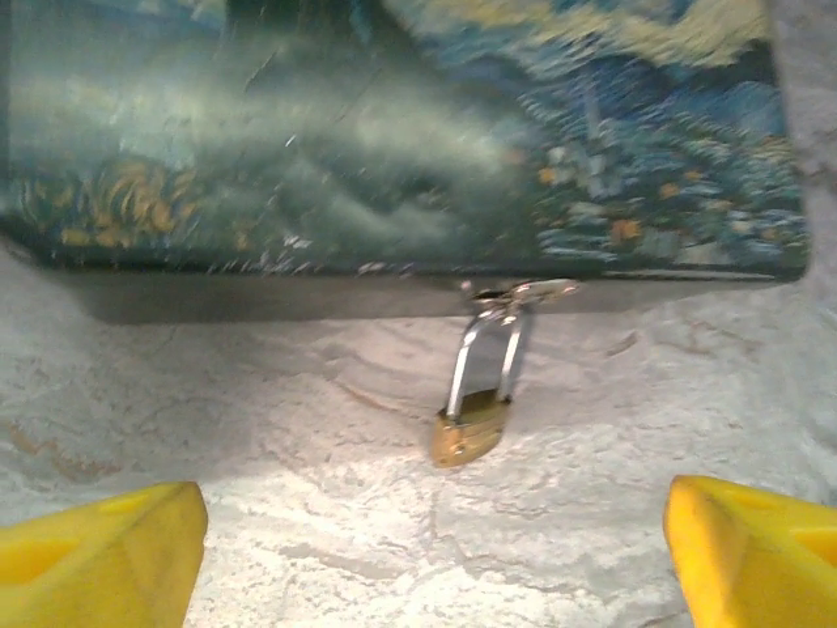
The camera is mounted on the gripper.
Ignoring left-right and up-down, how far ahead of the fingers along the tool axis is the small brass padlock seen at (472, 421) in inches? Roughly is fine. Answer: The small brass padlock seen at (472, 421) is 3 inches ahead.
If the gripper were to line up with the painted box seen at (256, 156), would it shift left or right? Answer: I'd say left.
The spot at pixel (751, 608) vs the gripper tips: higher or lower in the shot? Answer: In the shot, the spot at pixel (751, 608) appears lower than the gripper tips.
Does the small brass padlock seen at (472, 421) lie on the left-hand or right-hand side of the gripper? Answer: Right, no doubt.
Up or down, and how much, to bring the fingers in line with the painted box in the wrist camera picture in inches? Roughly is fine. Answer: 2 inches up in the wrist view.
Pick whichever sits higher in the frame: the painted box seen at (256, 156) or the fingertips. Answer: In the frame, the painted box seen at (256, 156) appears higher than the fingertips.
